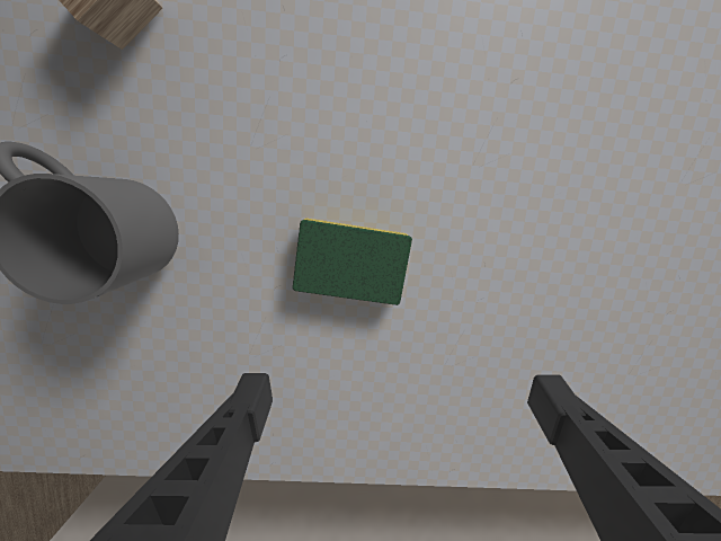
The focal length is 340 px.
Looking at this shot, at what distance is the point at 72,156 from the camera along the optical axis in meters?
0.284

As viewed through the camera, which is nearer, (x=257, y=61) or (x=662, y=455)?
(x=257, y=61)

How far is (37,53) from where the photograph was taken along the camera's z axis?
0.877 ft

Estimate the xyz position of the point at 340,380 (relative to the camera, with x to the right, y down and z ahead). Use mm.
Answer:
(-20, 110, 339)

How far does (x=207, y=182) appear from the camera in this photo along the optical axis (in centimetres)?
29.3

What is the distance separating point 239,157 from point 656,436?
51.3 cm

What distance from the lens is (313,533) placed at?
0.551m

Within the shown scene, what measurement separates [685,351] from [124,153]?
56.5cm

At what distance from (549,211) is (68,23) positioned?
42.6 centimetres

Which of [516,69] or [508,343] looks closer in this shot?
[516,69]

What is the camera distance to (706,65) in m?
0.288

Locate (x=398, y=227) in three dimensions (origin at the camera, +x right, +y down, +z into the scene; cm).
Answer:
(3.4, -3.9, 30.8)

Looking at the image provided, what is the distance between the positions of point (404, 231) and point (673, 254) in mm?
259

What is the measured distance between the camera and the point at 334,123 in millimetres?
286

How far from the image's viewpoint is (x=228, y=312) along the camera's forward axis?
319 millimetres

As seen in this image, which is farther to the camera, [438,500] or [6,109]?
[438,500]

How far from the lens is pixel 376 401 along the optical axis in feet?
1.134
